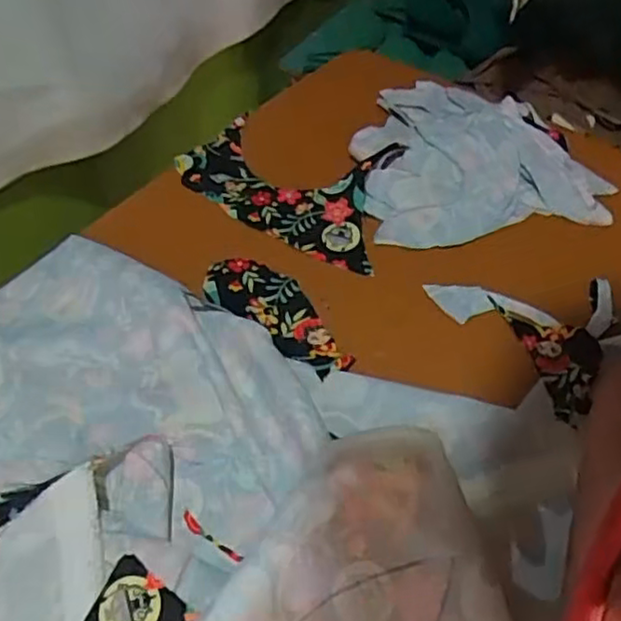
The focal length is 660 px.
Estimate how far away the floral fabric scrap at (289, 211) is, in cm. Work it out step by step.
Edges: (175, 158), (363, 206)
Real size ≈ 15.0 cm
Size in the image = √((363 − 175)² + (206 − 158)²) = 194 px
Depth = focal length × real size / size in the image = 660 × 15.0 / 194 = 51.0 cm
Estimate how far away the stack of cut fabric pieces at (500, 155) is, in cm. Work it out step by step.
Edges: (365, 212), (608, 181)
Real size ≈ 19.9 cm
Size in the image = √((608 − 365)² + (212 − 181)²) = 245 px
Depth = focal length × real size / size in the image = 660 × 19.9 / 245 = 53.6 cm
